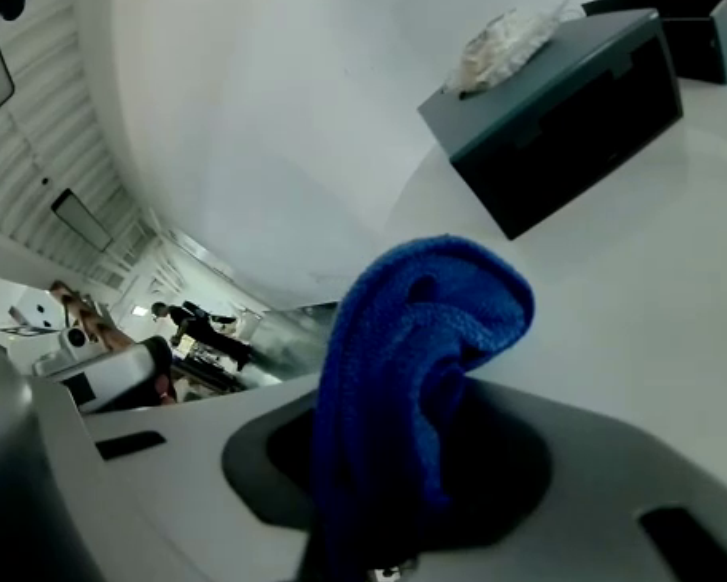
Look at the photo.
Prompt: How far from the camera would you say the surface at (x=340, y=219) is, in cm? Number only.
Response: 97.7

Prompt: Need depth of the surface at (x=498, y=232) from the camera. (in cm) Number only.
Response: 14.3

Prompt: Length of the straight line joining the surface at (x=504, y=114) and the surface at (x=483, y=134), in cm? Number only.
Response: 1.5

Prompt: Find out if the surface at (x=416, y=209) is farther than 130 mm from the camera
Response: Yes.

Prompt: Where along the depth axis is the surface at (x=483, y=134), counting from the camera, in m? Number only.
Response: 0.087

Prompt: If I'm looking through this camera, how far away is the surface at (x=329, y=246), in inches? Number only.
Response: 48.0

